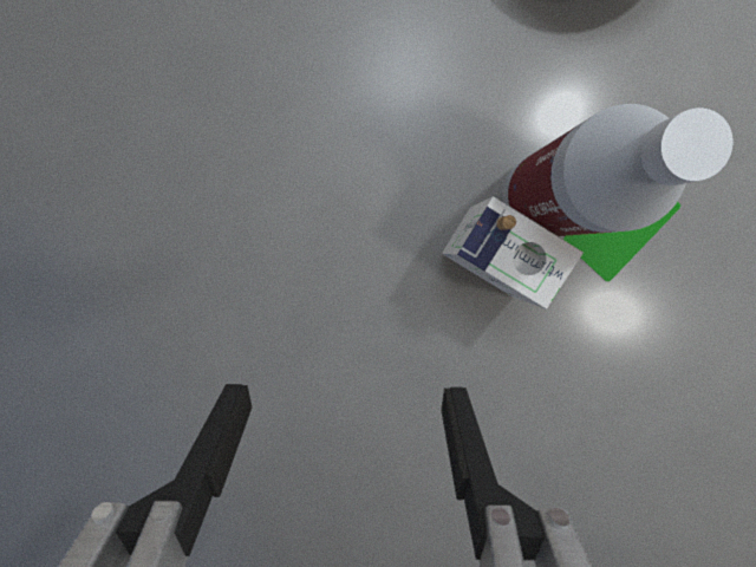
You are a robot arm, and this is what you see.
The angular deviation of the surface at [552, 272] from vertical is 90 deg.
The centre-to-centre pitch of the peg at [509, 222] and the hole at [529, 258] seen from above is 3.0 cm.
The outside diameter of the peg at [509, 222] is 0.9 cm.
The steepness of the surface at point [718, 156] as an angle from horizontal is 0 deg.
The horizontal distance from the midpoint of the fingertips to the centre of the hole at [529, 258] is 12.2 cm.
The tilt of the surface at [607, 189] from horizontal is 56 deg.
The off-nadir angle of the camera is 5 deg.
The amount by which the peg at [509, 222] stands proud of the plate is 1.3 cm.
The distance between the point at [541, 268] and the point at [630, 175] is 8.6 cm.
